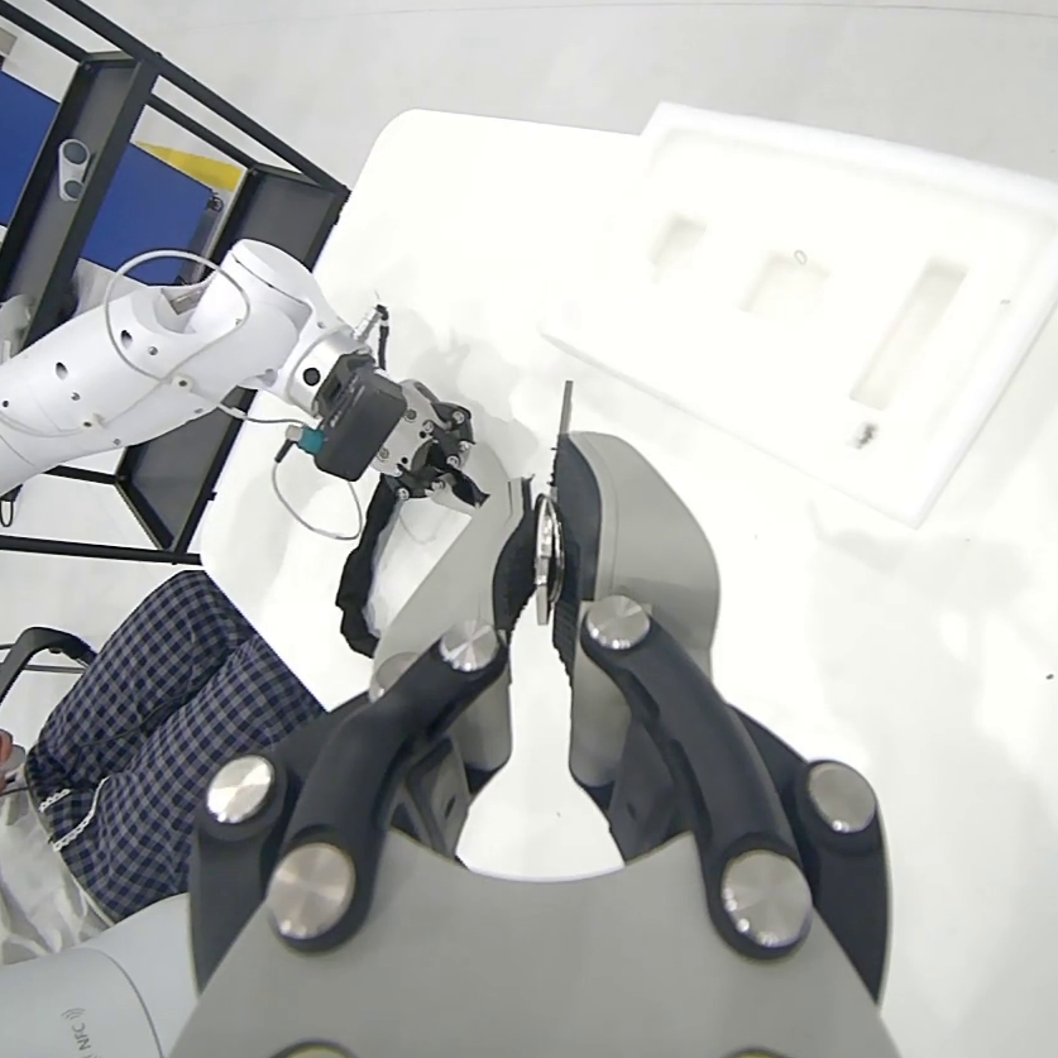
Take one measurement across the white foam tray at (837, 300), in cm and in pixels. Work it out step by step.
True size ≈ 21.1 cm
Edge pixels: (738, 435), (888, 143)
Size in pixels = √((888 - 738)² + (435 - 143)²) = 328 px
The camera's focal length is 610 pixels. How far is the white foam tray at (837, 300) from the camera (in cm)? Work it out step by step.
Distance from the camera = focal length × true size / size in pixels = 610 × 21.1 / 328 = 39.2 cm
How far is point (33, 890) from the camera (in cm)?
73.4
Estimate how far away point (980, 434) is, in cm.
35.4
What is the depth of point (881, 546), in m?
0.37
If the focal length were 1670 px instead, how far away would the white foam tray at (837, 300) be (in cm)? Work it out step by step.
Distance from the camera = focal length × true size / size in pixels = 1670 × 21.1 / 328 = 107.4 cm
